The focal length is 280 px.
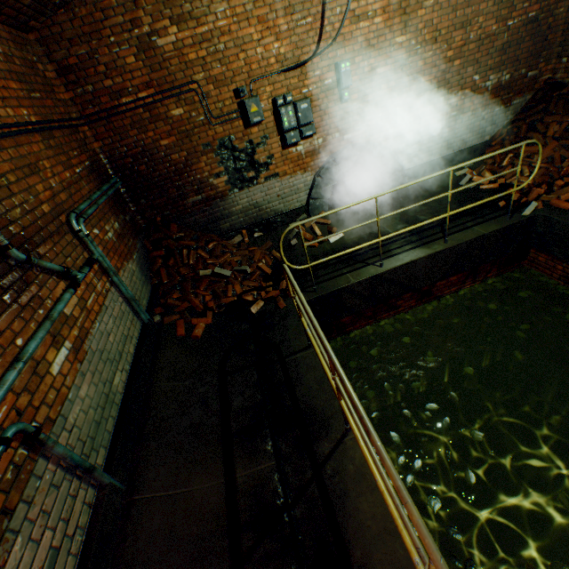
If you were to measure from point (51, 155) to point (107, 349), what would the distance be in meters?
2.53

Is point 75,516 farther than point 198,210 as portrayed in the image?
No

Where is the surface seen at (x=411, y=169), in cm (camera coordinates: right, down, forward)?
(287, -261, 645)

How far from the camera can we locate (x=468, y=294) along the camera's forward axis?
5.59m

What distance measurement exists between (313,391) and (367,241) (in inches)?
130

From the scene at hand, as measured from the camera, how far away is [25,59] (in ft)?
12.3

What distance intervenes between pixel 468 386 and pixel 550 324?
259 centimetres

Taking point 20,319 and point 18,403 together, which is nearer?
point 18,403

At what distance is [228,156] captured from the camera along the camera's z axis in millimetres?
5496

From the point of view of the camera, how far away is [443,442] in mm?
6848

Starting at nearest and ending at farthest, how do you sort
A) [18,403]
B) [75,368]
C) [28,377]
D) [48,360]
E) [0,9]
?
[18,403], [28,377], [48,360], [75,368], [0,9]

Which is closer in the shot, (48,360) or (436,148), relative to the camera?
(48,360)

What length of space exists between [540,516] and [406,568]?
5971 millimetres

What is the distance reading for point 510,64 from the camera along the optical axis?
5.88 metres

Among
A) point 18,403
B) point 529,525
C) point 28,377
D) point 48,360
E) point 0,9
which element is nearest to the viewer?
point 18,403

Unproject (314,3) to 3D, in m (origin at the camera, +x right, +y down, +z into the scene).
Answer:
(0.48, -4.58, 4.63)

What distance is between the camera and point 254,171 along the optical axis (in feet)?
18.9

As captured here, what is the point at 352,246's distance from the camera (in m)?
5.59

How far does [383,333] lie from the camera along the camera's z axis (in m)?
5.87

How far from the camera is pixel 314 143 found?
5754 mm

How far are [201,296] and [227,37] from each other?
169 inches

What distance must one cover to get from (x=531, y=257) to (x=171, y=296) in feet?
22.8

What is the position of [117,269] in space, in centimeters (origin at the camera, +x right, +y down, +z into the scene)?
(-242, -21, 414)
